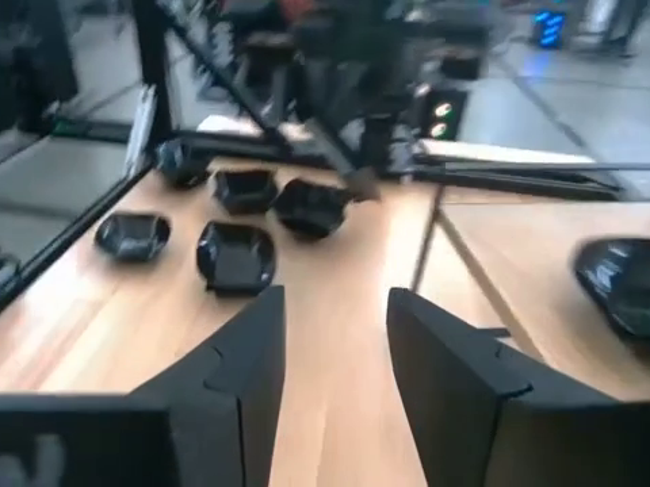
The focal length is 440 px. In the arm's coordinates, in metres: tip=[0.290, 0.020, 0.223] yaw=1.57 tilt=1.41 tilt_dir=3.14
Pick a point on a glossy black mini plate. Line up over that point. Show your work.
Glossy black mini plate: at (234, 245)
Going straight down, the gripper lands: below the picture
Error right in the picture: about -0.072 m
Error up in the picture: about 0.370 m
Picture right, in the arm's axes = (cos(yaw), sin(yaw)) = (cos(1.57), sin(1.57)) = (0.001, 1.000)
Picture up, in the arm's axes = (-sin(yaw), cos(yaw)) = (-1.000, 0.001)
Move = error right * picture right + error up * picture up = -0.072 * (0.001, 1.000) + 0.370 * (-1.000, 0.001) = (-0.370, -0.072) m
Goal = tip + move = (0.290, 0.020) + (-0.370, -0.072) = (-0.080, -0.052) m
Length of the move = sqrt((-0.370)^2 + (-0.072)^2) = 0.377 m
Lined up to begin with (within 0.02 m)? 0.377 >= 0.02, so no
